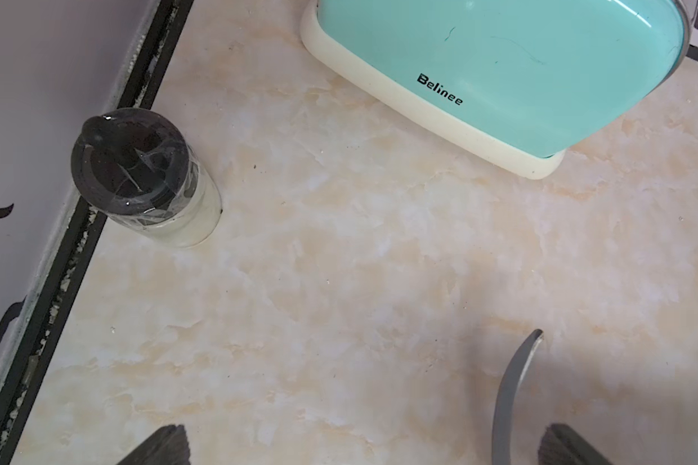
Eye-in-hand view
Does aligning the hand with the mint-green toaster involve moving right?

yes

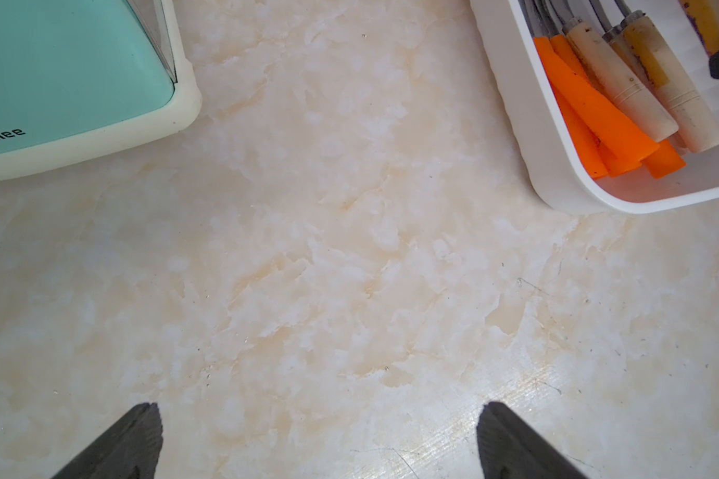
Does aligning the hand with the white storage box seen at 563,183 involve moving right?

yes

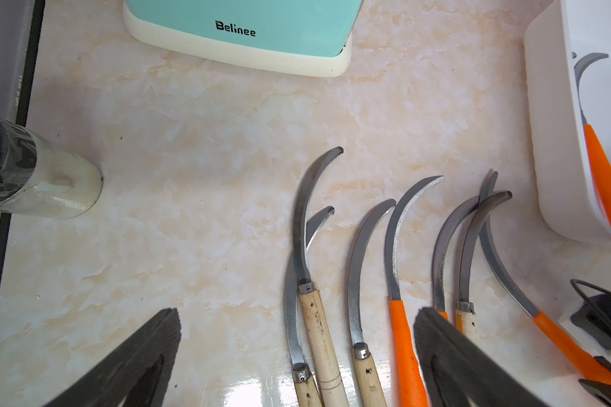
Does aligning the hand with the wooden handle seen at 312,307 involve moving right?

yes

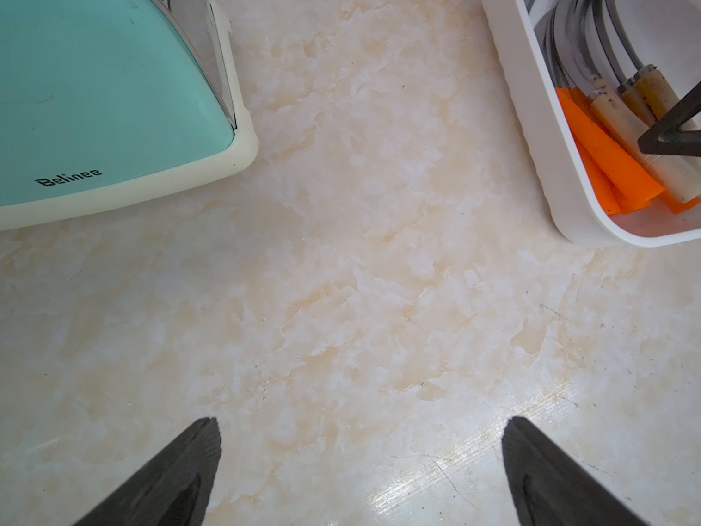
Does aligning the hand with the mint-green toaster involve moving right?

no

